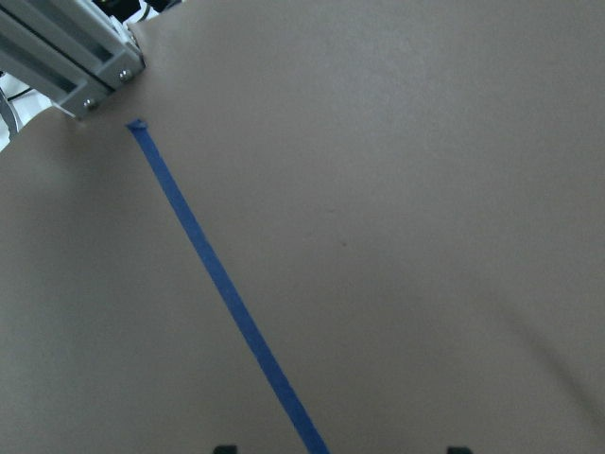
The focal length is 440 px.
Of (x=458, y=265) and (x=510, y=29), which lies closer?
(x=458, y=265)

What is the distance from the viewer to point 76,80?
28.9cm

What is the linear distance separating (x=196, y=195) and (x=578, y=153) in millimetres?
221

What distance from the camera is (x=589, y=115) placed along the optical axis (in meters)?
0.23

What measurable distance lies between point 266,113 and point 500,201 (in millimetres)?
150

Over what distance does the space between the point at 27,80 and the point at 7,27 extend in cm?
3.5

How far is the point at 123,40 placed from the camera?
0.942 feet

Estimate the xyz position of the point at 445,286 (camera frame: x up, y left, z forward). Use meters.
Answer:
(-0.032, -0.074, 0.229)

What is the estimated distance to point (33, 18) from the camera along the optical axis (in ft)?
0.81

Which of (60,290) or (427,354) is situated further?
(60,290)

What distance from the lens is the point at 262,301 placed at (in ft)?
0.84

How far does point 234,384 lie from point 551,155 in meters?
0.21

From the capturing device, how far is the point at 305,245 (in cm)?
25.6

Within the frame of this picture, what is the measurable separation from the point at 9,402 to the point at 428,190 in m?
0.30

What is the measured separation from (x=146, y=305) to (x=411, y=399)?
0.17 meters

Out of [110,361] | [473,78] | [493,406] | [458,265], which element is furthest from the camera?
[110,361]

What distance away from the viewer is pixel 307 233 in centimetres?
25.7

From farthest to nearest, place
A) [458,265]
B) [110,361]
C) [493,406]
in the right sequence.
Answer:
[110,361] → [458,265] → [493,406]

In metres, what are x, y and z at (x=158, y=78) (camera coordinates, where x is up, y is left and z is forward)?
(0.104, 0.103, 0.310)

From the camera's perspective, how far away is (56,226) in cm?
30.6

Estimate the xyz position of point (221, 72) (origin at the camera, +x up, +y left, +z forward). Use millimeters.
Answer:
(104, 56, 298)

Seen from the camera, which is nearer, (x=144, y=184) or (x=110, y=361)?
(x=110, y=361)

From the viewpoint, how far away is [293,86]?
11.07 inches
